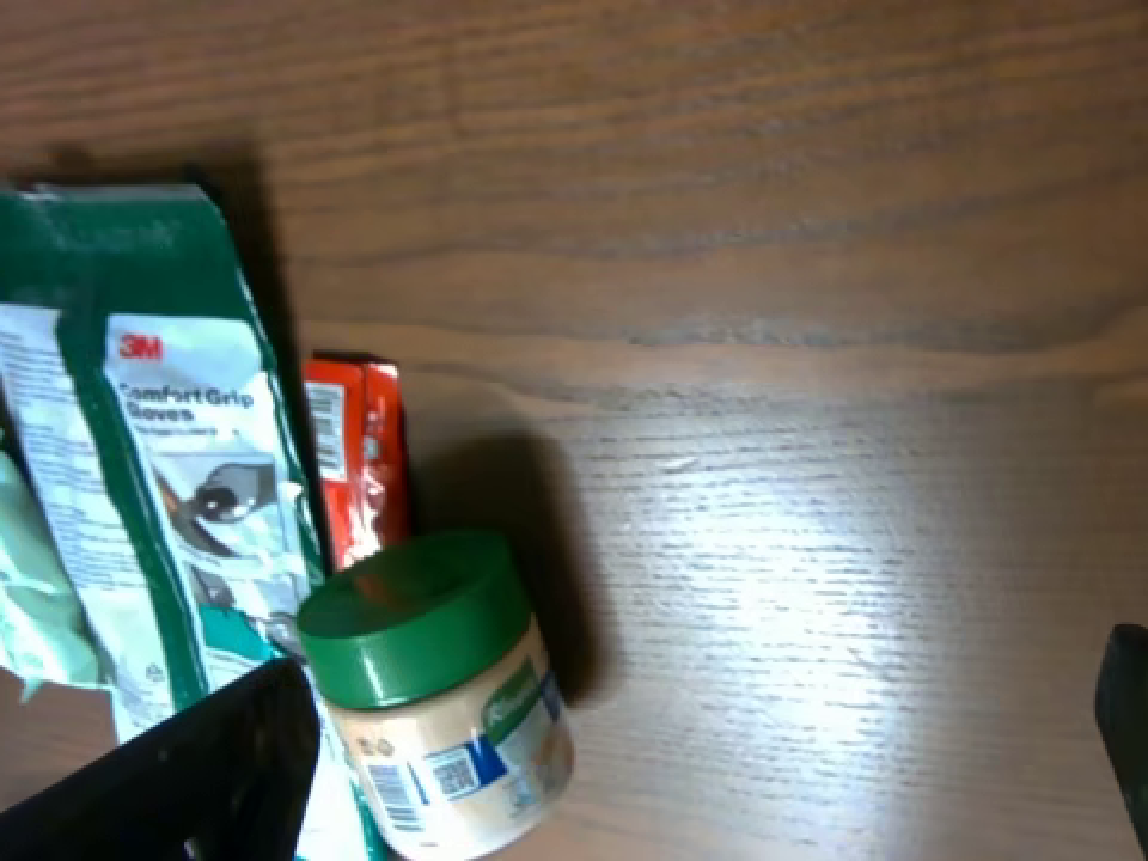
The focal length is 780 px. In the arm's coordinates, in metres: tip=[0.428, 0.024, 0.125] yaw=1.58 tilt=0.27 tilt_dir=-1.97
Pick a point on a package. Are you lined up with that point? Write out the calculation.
Package: at (350, 386)
Where the gripper would land: (809, 405)
Offset right in the picture ≈ -0.150 m
Offset up in the picture ≈ -0.005 m, after correcting for the viewing angle (in raw pixels, the point is above the landing spot)
Picture right, in the arm's axes = (cos(yaw), sin(yaw)) = (cos(1.58), sin(1.58)) = (-0.009, 1.000)
Picture up, in the arm's axes = (-sin(yaw), cos(yaw)) = (-1.000, -0.009)
Move = offset right · picture right + offset up · picture up = -0.150 · (-0.009, 1.000) + (-0.005) · (-1.000, -0.009) = (0.006, -0.150) m
New position = tip + move = (0.428, 0.024) + (0.006, -0.150) = (0.434, -0.126) m
Length of the move = √(0.006² + (-0.150)²) = 0.150 m
Lined up (within 0.02 m)? 0.150 ≥ 0.02, so no
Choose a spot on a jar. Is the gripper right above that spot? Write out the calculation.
Jar: at (419, 632)
Where the gripper would land: (809, 405)
Offset right in the picture ≈ -0.098 m
Offset up in the picture ≈ -0.058 m
Picture right, in the arm's axes = (cos(yaw), sin(yaw)) = (cos(1.58), sin(1.58)) = (-0.009, 1.000)
Picture up, in the arm's axes = (-sin(yaw), cos(yaw)) = (-1.000, -0.009)
Move = offset right · picture right + offset up · picture up = -0.098 · (-0.009, 1.000) + (-0.058) · (-1.000, -0.009) = (0.059, -0.097) m
New position = tip + move = (0.428, 0.024) + (0.059, -0.097) = (0.487, -0.073) m
Length of the move = √(0.059² + (-0.097)²) = 0.114 m
Lined up (within 0.02 m)? 0.114 ≥ 0.02, so no
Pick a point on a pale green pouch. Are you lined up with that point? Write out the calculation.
Pale green pouch: at (5, 606)
Where the gripper would land: (809, 405)
Offset right in the picture ≈ -0.317 m
Offset up in the picture ≈ -0.104 m
Picture right, in the arm's axes = (cos(yaw), sin(yaw)) = (cos(1.58), sin(1.58)) = (-0.009, 1.000)
Picture up, in the arm's axes = (-sin(yaw), cos(yaw)) = (-1.000, -0.009)
Move = offset right · picture right + offset up · picture up = -0.317 · (-0.009, 1.000) + (-0.104) · (-1.000, -0.009) = (0.107, -0.316) m
New position = tip + move = (0.428, 0.024) + (0.107, -0.316) = (0.535, -0.292) m
Length of the move = √(0.107² + (-0.316)²) = 0.334 m
Lined up (within 0.02 m)? 0.334 ≥ 0.02, so no
